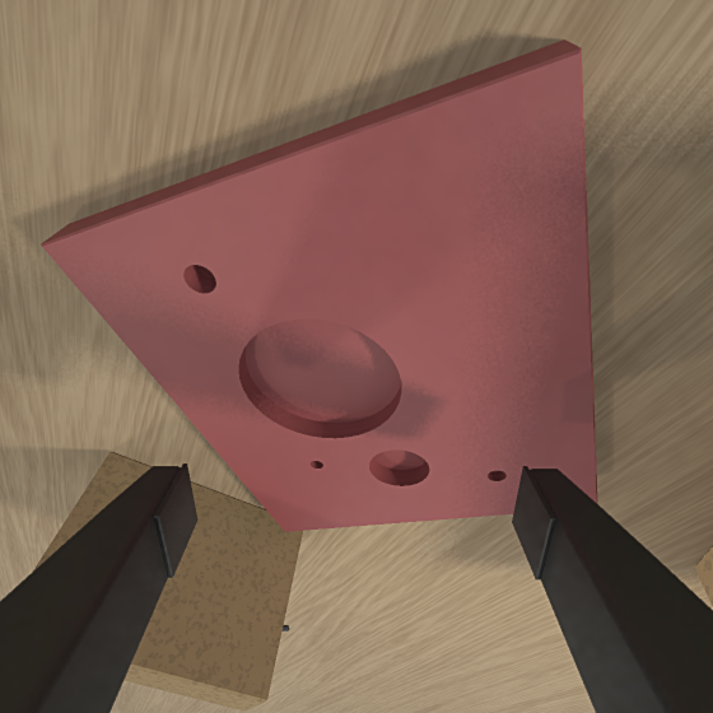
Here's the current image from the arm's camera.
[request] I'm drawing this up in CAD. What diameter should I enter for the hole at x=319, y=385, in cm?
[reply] 4.5
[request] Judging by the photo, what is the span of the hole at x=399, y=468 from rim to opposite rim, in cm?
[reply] 1.9
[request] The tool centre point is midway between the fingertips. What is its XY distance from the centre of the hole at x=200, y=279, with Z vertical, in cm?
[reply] 5.7
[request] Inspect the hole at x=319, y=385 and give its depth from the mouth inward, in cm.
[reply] 0.6
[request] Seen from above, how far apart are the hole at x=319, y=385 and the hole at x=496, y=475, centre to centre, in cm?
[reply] 6.4
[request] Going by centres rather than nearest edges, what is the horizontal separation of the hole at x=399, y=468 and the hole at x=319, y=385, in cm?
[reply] 4.2
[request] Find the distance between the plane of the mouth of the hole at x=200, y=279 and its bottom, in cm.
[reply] 0.7
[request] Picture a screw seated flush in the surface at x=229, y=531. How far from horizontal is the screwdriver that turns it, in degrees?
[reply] 0
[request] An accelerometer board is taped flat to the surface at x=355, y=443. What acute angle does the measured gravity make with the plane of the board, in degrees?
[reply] 89
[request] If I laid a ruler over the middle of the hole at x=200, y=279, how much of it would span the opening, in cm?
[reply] 0.8
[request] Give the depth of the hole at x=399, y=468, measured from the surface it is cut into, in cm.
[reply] 0.7
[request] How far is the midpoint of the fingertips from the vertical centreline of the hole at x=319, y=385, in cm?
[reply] 1.5
